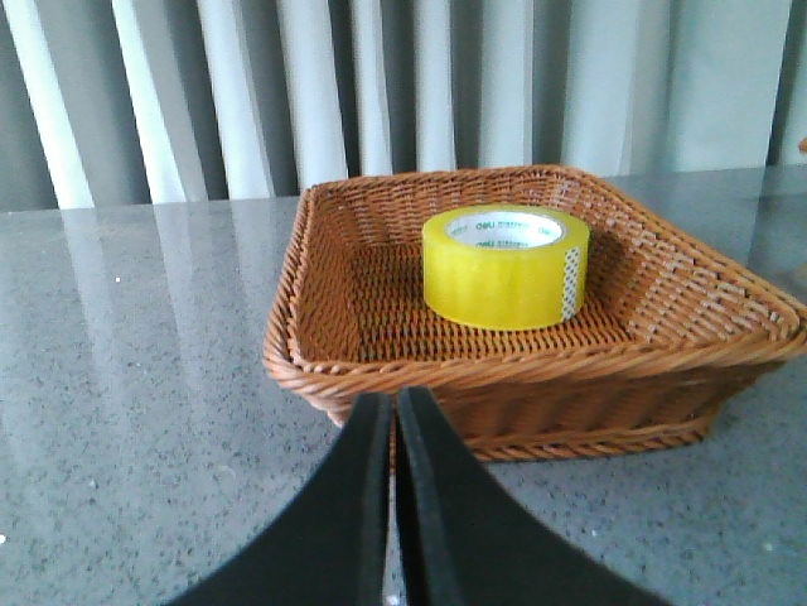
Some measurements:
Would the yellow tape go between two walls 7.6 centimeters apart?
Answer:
no
